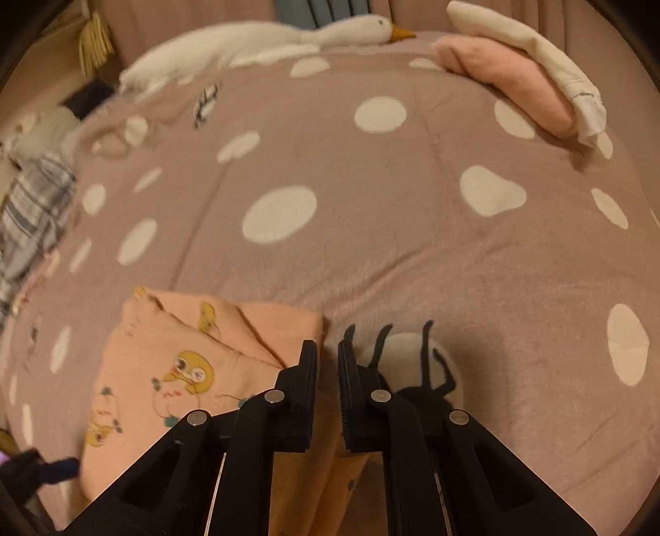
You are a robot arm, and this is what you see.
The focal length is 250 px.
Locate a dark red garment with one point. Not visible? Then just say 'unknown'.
unknown
Depth estimate for the surface at (x=470, y=291), please. Measure in cm. Reply in plain English.
Depth: 14 centimeters.
Is the separation between the garment at (x=173, y=371) and the camera under 6.7 centimeters? Reply YES or NO. Not visible? Then just say 'unknown'.
NO
